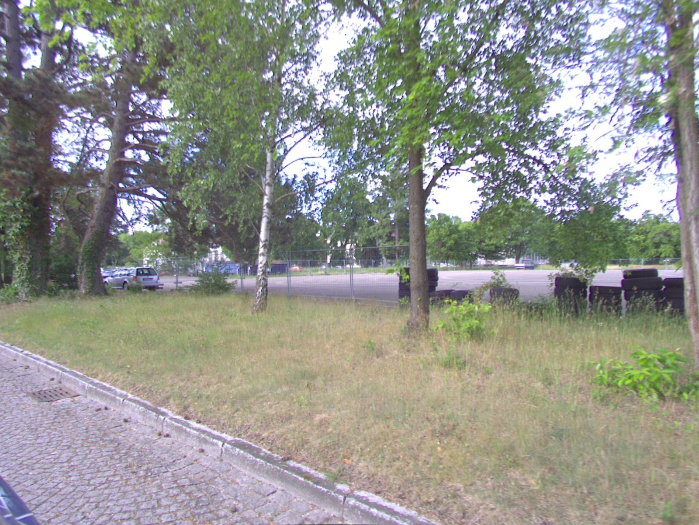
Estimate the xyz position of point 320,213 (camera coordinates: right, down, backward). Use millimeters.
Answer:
(-801, -1322, -12090)

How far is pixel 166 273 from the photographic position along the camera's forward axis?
2394 inches

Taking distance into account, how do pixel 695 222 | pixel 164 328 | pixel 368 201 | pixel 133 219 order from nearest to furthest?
pixel 695 222 → pixel 164 328 → pixel 368 201 → pixel 133 219

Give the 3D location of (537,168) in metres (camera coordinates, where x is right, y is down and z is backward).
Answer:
(2.80, -1.37, -6.60)

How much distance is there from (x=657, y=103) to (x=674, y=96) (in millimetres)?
457

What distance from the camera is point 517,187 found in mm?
7321

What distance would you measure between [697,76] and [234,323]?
803 centimetres

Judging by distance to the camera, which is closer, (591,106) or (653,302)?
(591,106)

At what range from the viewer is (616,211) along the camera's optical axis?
28.7 feet

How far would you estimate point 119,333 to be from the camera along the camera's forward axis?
25.0 feet

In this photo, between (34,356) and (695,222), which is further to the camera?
(34,356)

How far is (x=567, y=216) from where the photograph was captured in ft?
28.2

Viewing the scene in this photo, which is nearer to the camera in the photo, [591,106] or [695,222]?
[591,106]

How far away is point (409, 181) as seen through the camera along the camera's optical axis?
7.57m

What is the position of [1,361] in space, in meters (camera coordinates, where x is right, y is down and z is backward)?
(-6.11, 1.68, -7.44)

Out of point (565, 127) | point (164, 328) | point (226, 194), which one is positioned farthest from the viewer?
point (226, 194)

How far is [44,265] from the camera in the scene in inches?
582

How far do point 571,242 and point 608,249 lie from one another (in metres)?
0.67

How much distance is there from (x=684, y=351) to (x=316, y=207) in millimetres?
8911

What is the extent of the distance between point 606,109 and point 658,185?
388 cm

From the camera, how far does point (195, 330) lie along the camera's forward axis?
7.99 m

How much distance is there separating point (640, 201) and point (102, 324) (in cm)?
1129

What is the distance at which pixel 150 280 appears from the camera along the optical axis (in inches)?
951
